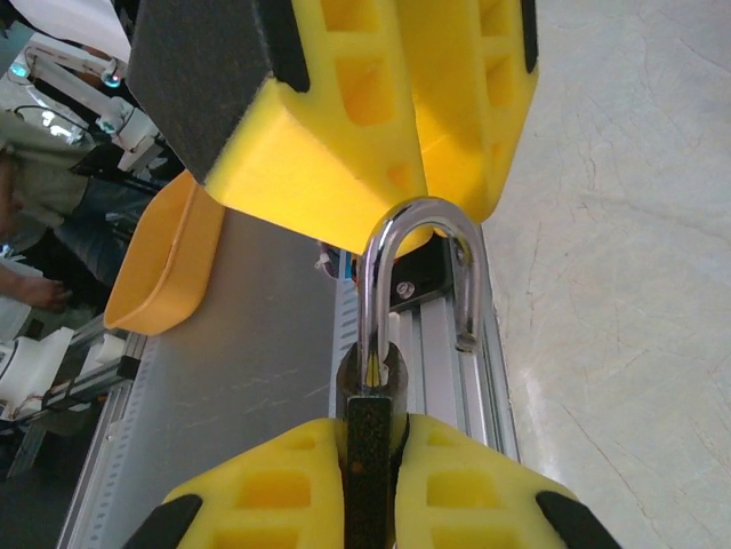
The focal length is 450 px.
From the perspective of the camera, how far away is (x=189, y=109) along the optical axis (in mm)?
71

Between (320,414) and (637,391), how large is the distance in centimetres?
22.3

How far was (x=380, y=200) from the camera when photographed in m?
0.071

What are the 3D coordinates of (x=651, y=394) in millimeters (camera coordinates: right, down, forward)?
(143, 58, 218)

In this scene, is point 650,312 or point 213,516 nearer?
point 213,516

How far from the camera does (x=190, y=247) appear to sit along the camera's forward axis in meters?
0.581

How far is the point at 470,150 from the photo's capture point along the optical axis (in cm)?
9.2

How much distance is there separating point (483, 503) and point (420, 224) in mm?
44

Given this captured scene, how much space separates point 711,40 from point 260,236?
458mm

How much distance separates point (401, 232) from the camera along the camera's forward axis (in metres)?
0.073

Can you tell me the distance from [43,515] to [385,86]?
84.2 cm

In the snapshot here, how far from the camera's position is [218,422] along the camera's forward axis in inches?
17.41

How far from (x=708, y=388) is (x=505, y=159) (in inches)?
7.34

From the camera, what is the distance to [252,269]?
0.541 meters

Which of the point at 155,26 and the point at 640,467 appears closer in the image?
the point at 155,26

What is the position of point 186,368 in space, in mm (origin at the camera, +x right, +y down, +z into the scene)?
(-208, 111, 536)

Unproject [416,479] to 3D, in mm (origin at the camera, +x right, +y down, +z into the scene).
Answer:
(8, 30, 66)

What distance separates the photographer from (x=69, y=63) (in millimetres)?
1040

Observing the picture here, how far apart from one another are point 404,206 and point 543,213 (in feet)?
0.870

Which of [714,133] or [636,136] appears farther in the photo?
[636,136]

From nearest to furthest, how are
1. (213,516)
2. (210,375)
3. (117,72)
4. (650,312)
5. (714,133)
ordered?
(213,516), (650,312), (714,133), (210,375), (117,72)

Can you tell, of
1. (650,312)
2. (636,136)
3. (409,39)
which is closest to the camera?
(409,39)

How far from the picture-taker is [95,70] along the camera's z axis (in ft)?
3.426
